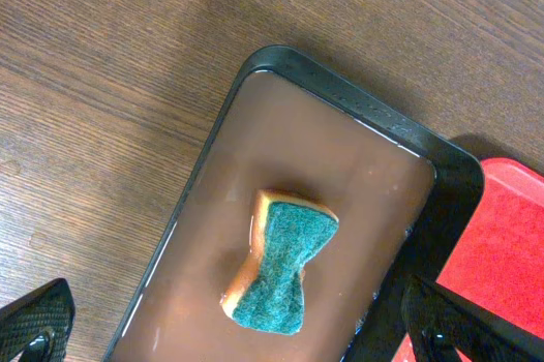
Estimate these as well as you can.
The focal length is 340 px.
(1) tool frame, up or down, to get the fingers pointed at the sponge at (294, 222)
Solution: Shift down.
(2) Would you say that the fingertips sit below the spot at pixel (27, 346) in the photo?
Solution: No.
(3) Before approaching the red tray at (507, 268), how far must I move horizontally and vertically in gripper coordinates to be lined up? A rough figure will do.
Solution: It's 0.23 m right and 0.13 m down.
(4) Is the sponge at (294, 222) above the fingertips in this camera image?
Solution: Yes.
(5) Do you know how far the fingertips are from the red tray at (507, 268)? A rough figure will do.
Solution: The fingertips are 0.31 m from the red tray.
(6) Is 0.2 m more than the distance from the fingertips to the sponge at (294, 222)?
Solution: yes
